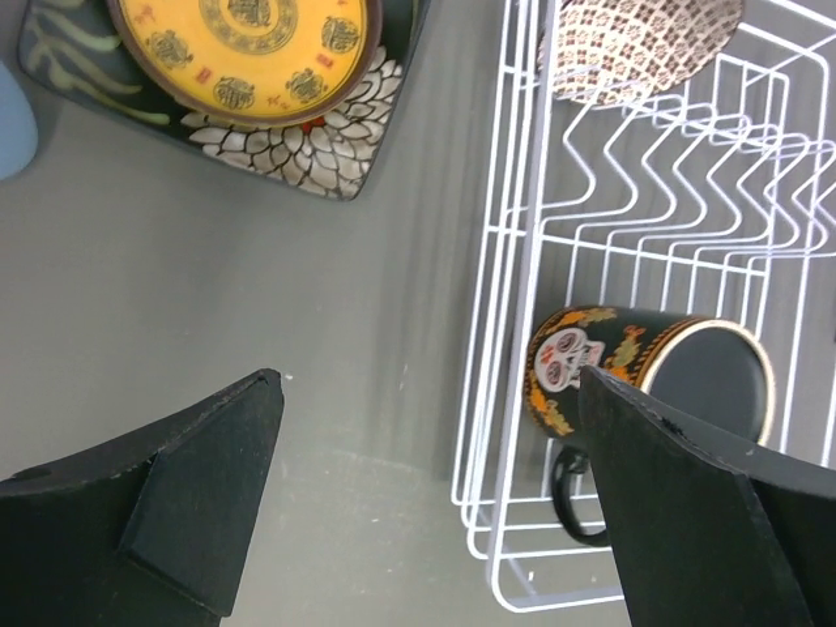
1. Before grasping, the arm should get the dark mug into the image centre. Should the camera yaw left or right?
Right
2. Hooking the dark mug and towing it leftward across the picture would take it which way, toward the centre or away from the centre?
Toward the centre
